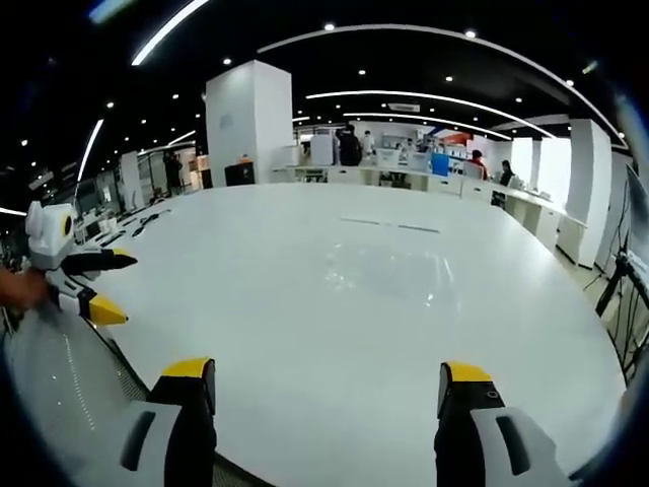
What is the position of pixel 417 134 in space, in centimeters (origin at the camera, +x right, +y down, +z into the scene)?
(288.9, -400.2, 540.9)

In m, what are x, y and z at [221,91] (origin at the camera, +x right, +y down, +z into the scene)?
(-1.460, -2.387, 2.020)

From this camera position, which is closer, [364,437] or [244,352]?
[364,437]

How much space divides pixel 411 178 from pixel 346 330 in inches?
186.32

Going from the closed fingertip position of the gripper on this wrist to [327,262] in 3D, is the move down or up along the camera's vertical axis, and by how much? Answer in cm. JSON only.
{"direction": "up", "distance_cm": 5.4}

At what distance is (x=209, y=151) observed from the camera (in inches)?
97.25

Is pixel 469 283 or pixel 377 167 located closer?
pixel 469 283

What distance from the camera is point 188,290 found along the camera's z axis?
31.8cm

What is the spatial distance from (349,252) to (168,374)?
1.278 feet

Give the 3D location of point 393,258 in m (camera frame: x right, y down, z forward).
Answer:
(0.135, -0.006, 0.405)

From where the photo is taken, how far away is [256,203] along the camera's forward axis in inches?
34.29

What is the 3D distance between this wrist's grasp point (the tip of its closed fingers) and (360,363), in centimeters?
9.5

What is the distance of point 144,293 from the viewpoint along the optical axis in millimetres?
301

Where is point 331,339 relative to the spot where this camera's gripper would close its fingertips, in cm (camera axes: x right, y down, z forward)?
(-0.5, 3.5, 10.8)

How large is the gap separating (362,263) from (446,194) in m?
2.283

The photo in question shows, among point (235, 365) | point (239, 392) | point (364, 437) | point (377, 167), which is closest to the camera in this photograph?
point (364, 437)

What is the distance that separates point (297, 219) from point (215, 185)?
8.938 ft

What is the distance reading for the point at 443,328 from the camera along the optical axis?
0.775 feet

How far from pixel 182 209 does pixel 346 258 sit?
1012 mm

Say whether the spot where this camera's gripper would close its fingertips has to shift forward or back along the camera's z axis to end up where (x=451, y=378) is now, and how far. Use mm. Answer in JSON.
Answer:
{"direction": "back", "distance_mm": 49}

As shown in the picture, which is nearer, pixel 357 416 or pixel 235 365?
pixel 357 416

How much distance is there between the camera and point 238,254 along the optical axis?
1.434ft

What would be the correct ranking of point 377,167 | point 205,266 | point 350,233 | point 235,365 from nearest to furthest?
point 235,365
point 205,266
point 350,233
point 377,167

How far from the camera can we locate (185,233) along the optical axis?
1.913 feet

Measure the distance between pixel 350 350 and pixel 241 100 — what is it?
10.063 ft

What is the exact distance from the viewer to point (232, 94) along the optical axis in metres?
2.021

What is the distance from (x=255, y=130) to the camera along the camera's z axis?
7.216ft
